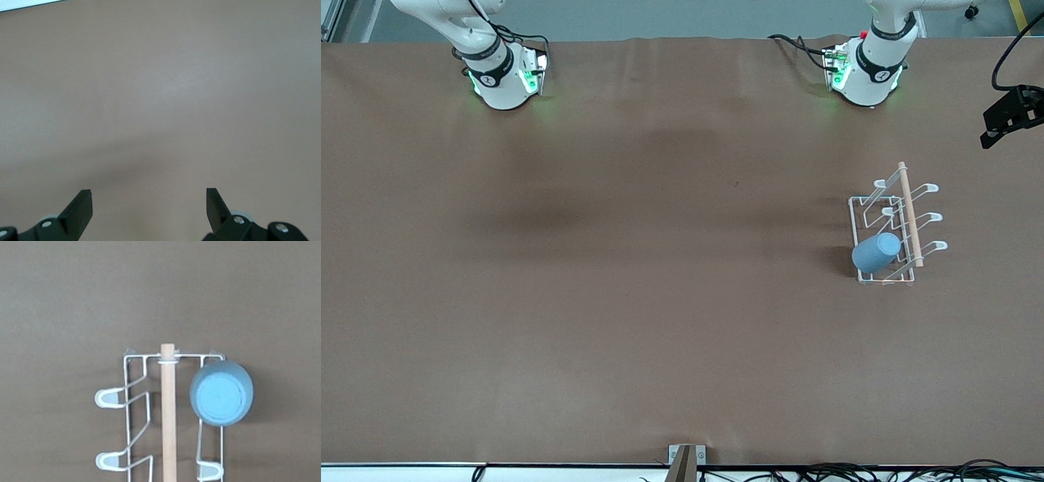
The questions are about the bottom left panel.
Prompt: please estimate depth for the cup at (223,391)
A. 16 cm
B. 34 cm
C. 48 cm
D. 24 cm
Response: C

Prompt: Determine whether the cup at (223,391) is narrower than 3.2 cm.
A. No
B. Yes
Response: A

